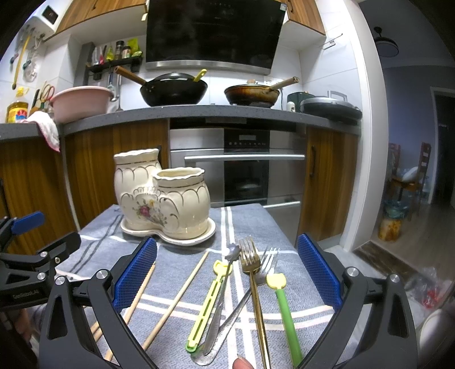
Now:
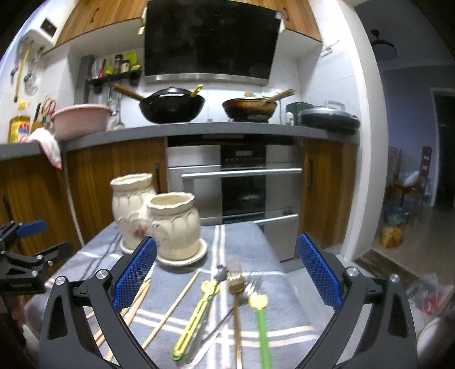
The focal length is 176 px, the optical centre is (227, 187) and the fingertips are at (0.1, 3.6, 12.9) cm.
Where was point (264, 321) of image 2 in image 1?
[285, 301]
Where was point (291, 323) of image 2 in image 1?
[313, 302]
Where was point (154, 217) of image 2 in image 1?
[162, 189]
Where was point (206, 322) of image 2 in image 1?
[222, 306]
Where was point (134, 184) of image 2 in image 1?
[139, 157]
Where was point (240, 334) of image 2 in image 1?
[262, 316]
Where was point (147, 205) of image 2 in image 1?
[154, 178]
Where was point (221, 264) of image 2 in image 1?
[232, 243]
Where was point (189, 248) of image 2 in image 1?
[198, 226]
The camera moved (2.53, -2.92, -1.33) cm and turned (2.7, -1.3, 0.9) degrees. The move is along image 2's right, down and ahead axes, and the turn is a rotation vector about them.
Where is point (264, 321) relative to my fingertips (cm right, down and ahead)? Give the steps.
Match in image 1: (285, 301)
Lens distortion: too large to triangulate
Depth by eye: about 16.1 cm
Right of the camera: about 4.3 cm
Down from the camera: about 15.9 cm
Offset = (right, down, depth) - fingertips = (4.3, 15.9, 16.1) - (0.1, 3.6, 12.9) = (4.2, 12.3, 3.2) cm
Between the fingers? no
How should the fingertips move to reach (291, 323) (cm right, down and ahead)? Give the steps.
Match in image 1: (313, 302)
Lens distortion: too large to triangulate
Depth by eye: about 15.4 cm
Right of the camera: about 7.7 cm
Down from the camera: about 16.4 cm
Offset = (right, down, depth) - fingertips = (7.7, 16.4, 15.4) - (0.1, 3.6, 12.9) = (7.6, 12.8, 2.5) cm
Between the fingers? no
